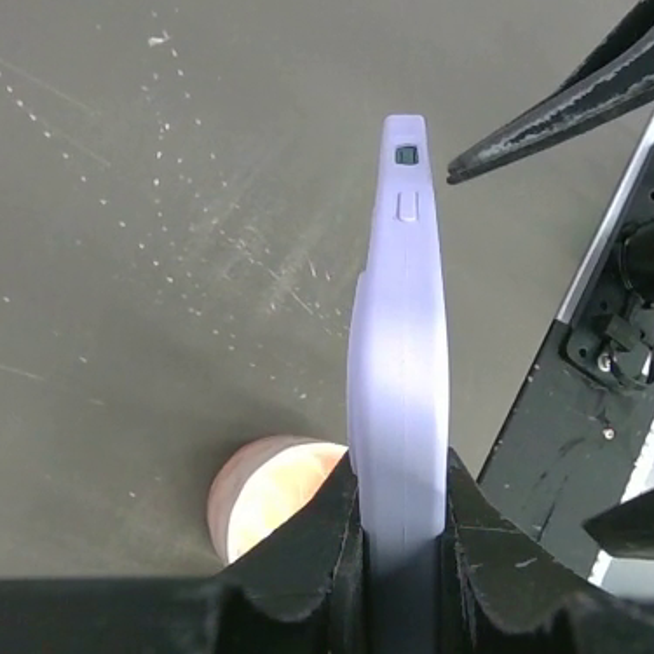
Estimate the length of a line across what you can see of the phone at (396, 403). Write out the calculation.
Actual size ~ 1.3 cm
Edge pixels: (347, 403), (449, 403)
Apparent size = 449 - 347 = 102 px
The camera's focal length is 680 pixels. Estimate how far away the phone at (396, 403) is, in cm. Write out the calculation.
Distance = focal length * actual size / apparent size = 680 * 1.3 / 102 = 8.7 cm
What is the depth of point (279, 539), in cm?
9.2
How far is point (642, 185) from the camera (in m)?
0.520
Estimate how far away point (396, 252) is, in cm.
10.9
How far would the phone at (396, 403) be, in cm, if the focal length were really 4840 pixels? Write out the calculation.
Distance = focal length * actual size / apparent size = 4840 * 1.3 / 102 = 61.7 cm
